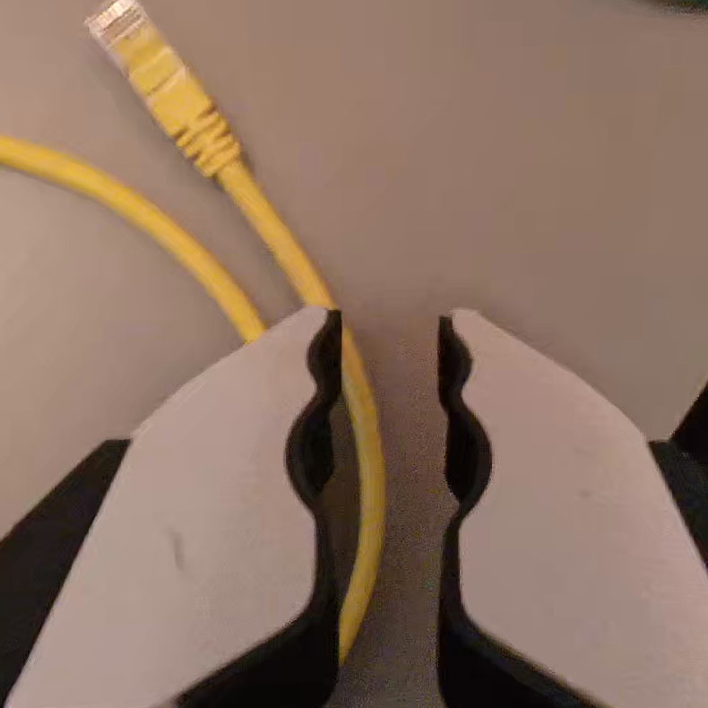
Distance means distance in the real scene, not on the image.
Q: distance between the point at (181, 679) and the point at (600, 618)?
Somewhere around 0.040 meters.
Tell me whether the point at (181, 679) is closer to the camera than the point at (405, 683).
yes
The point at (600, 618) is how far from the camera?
Roughly 0.069 meters from the viewpoint.
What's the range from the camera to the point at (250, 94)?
Looks like 0.175 meters.
